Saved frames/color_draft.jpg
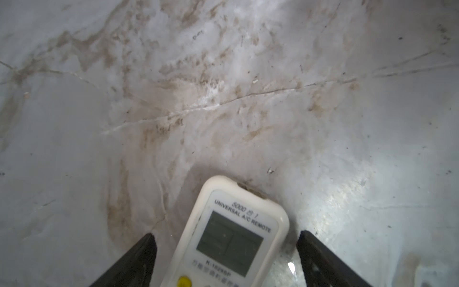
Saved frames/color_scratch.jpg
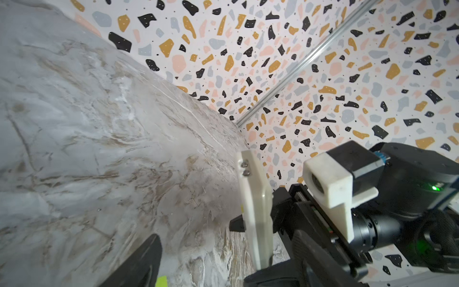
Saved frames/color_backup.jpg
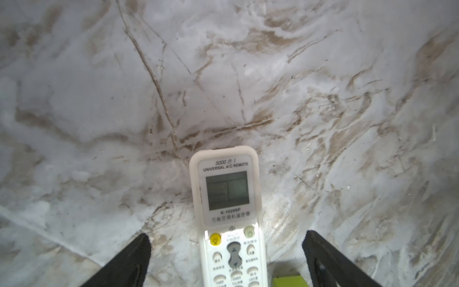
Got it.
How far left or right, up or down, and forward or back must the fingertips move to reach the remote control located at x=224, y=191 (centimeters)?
Estimate: 0.0 cm to the right, 1.2 cm up and 2.9 cm forward.
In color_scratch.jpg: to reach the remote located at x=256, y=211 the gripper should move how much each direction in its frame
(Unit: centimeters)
You'd move 2.0 cm to the right, 1.1 cm up and 1.3 cm forward.
